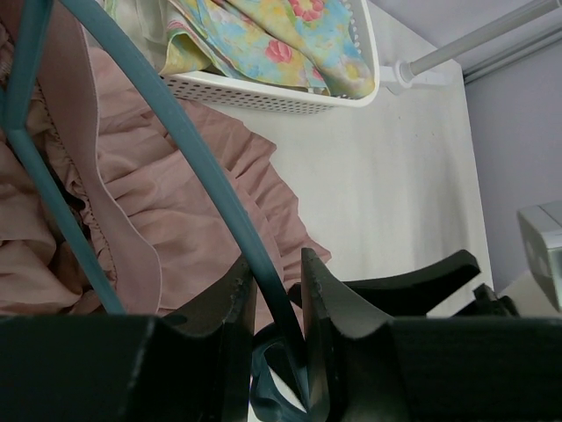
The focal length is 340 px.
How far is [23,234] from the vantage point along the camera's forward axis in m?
0.220

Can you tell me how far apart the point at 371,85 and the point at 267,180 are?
184mm

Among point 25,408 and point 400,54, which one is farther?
point 400,54

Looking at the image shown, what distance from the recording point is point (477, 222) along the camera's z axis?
755 millimetres

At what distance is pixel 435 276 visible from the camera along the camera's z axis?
0.674 ft

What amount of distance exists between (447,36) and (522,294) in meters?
0.787

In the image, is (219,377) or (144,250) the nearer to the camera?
(219,377)

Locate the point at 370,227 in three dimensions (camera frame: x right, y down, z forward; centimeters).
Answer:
(13.6, 2.5, 53.3)

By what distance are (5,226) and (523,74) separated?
3.359 ft

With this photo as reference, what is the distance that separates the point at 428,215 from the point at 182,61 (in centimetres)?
52.9

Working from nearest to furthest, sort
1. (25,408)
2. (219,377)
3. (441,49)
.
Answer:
(25,408), (219,377), (441,49)

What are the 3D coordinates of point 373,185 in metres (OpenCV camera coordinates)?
(0.147, -0.041, 0.555)

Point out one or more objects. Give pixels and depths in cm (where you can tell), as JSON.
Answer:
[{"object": "hanger", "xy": [202, 167]}, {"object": "skirt", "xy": [176, 211], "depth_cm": 28.9}]

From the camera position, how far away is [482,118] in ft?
2.879

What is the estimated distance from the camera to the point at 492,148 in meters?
0.851

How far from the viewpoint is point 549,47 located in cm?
77.8

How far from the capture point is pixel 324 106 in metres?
0.438

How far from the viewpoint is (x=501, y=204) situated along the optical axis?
2.692 ft
